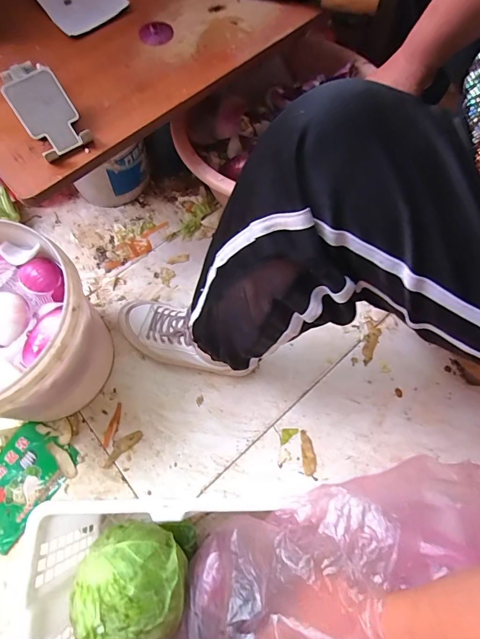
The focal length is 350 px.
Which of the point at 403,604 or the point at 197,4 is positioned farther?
the point at 197,4

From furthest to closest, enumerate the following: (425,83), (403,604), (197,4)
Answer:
(197,4)
(425,83)
(403,604)

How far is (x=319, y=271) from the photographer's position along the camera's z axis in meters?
0.247

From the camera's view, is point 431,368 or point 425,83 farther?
point 431,368

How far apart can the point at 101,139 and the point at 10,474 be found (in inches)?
20.69

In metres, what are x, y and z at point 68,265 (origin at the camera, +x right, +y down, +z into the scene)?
(-0.218, -0.069, 0.435)

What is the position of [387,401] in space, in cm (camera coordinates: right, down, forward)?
(24.4, 13.6, 61.2)

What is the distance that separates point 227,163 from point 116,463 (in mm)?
539

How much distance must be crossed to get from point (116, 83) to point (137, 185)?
0.254m

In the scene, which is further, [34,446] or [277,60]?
[277,60]

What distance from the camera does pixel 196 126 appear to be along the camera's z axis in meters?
0.629

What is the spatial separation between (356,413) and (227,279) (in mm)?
401

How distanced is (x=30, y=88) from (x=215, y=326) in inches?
14.74

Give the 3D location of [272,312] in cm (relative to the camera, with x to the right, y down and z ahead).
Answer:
(2.7, -0.7, 31.0)

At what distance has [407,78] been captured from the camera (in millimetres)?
389

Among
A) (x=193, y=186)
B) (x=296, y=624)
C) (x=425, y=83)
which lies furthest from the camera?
(x=193, y=186)

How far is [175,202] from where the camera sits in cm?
74.7

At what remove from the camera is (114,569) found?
403mm

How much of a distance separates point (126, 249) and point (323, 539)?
1.921 feet

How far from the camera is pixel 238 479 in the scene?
0.564 m

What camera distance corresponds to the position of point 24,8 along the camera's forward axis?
50.3 cm

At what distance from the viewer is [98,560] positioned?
0.415 m

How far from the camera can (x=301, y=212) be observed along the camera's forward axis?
226mm
